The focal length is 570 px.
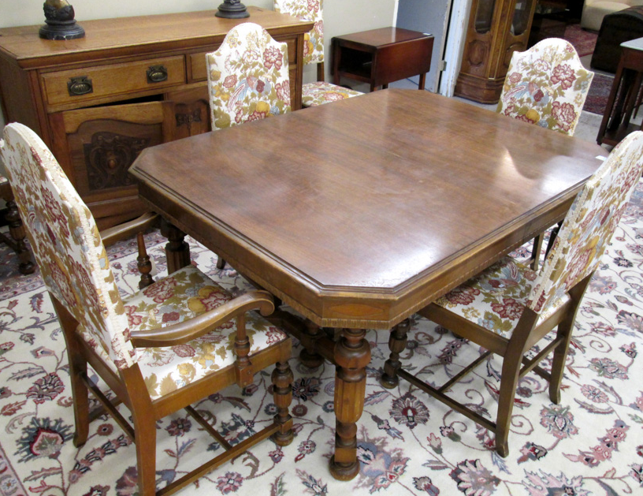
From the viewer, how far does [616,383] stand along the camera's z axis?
82.2 inches

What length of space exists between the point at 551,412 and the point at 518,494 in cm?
40

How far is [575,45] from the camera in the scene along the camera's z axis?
649 cm

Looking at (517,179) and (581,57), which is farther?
(581,57)

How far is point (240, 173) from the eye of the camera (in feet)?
5.77

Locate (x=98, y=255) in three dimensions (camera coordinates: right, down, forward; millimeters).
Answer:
(-438, 14, 1124)

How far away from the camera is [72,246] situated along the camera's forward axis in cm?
114

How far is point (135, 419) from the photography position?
1342mm

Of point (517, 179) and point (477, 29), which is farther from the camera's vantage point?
point (477, 29)

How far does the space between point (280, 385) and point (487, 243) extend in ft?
2.34

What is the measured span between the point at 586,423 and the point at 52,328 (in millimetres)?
1990

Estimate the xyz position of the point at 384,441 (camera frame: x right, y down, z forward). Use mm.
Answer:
(200, 618, 1808)

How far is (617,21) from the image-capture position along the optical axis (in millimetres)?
5382

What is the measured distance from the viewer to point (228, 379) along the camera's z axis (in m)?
1.51

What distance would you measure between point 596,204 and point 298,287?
0.74 metres

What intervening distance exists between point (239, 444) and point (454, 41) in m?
4.12

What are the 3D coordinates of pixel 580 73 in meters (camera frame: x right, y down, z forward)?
(1.03, -0.69, 2.25)

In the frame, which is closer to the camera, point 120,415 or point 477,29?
point 120,415

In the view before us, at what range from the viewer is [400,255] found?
139cm

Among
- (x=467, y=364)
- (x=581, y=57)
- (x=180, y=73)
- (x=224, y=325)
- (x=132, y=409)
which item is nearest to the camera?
(x=132, y=409)

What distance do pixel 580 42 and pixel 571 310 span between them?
5905mm

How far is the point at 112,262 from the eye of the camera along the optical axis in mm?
2638

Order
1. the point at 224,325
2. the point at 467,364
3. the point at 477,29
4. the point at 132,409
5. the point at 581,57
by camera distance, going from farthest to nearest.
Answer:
the point at 581,57, the point at 477,29, the point at 467,364, the point at 224,325, the point at 132,409
